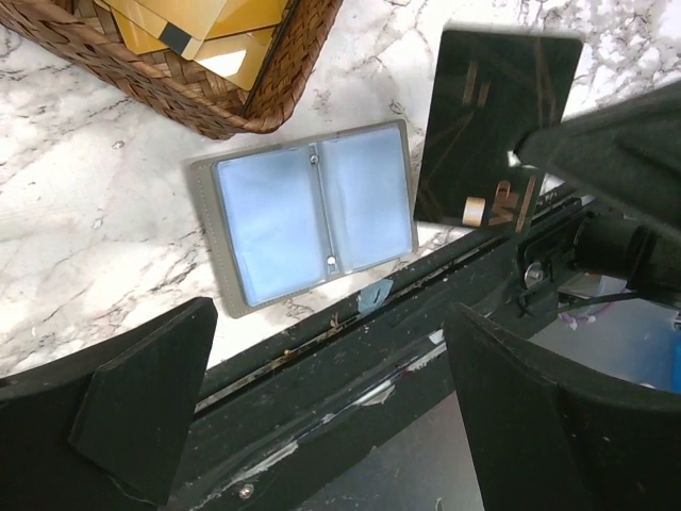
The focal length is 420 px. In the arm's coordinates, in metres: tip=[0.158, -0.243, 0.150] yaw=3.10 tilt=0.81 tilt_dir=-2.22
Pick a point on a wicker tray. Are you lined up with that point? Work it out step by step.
Wicker tray: pixel (183, 91)
Spot straight below the gripper: (222, 247)
Gap right in the picture ≈ -0.031 m
Gap up in the picture ≈ 0.080 m
Picture right, in the arm's axes = (cos(yaw), sin(yaw)) = (cos(3.10), sin(3.10)) = (-0.999, 0.042)
Picture up, in the arm's axes = (-sin(yaw), cos(yaw)) = (-0.042, -0.999)
Move = gap right · picture right + gap up · picture up = -0.031 · (-0.999, 0.042) + 0.080 · (-0.042, -0.999) = (0.028, -0.081) m
Goal = tip + move = (0.158, -0.243) + (0.028, -0.081) = (0.186, -0.324) m
Length of the move = √(0.028² + (-0.081)²) = 0.086 m
Lined up (within 0.02 m)? 0.086 ≥ 0.02, so no
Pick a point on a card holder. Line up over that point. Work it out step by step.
Card holder: pixel (305, 213)
Spot straight below the gripper: (222, 247)
Gap right in the picture ≈ 0.055 m
Gap up in the picture ≈ 0.018 m
Picture right, in the arm's axes = (cos(yaw), sin(yaw)) = (cos(3.10), sin(3.10)) = (-0.999, 0.042)
Picture up, in the arm's axes = (-sin(yaw), cos(yaw)) = (-0.042, -0.999)
Move = gap right · picture right + gap up · picture up = 0.055 · (-0.999, 0.042) + 0.018 · (-0.042, -0.999) = (-0.056, -0.016) m
Goal = tip + move = (0.158, -0.243) + (-0.056, -0.016) = (0.102, -0.259) m
Length of the move = √((-0.056)² + (-0.016)²) = 0.058 m
Already lined up (within 0.02 m)? 0.058 ≥ 0.02, so no
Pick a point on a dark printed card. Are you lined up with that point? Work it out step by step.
Dark printed card: pixel (502, 84)
Spot straight below the gripper: (222, 247)
Gap right in the picture ≈ 0.082 m
Gap up in the picture ≈ 0.082 m
Picture right, in the arm's axes = (cos(yaw), sin(yaw)) = (cos(3.10), sin(3.10)) = (-0.999, 0.042)
Picture up, in the arm's axes = (-sin(yaw), cos(yaw)) = (-0.042, -0.999)
Move = gap right · picture right + gap up · picture up = 0.082 · (-0.999, 0.042) + 0.082 · (-0.042, -0.999) = (-0.085, -0.078) m
Goal = tip + move = (0.158, -0.243) + (-0.085, -0.078) = (0.073, -0.321) m
Length of the move = √((-0.085)² + (-0.078)²) = 0.115 m
Lined up (within 0.02 m)? 0.115 ≥ 0.02, so no
